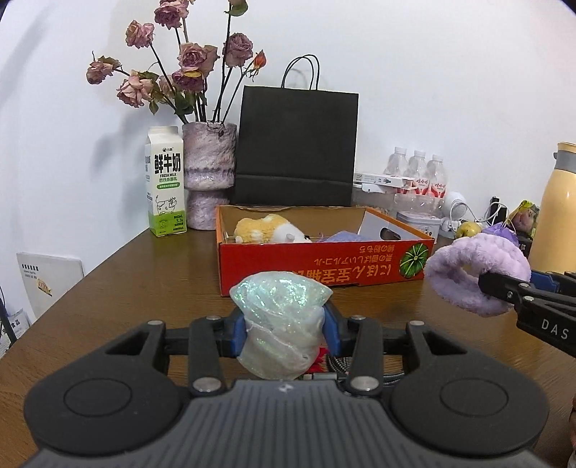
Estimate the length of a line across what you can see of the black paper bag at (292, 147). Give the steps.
Real size ≈ 25.1 cm
Edges: (236, 144), (355, 152)
Size in the image = √((355 - 236)² + (152 - 144)²) = 119 px
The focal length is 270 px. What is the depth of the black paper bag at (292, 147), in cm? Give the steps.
Distance = focal length · real size / size in the image = 270 · 25.1 / 119 = 56.9 cm
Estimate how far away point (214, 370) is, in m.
0.066
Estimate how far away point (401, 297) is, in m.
0.344
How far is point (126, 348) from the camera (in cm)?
7.7
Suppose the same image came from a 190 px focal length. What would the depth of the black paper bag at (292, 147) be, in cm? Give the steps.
Distance = focal length · real size / size in the image = 190 · 25.1 / 119 = 40.1 cm
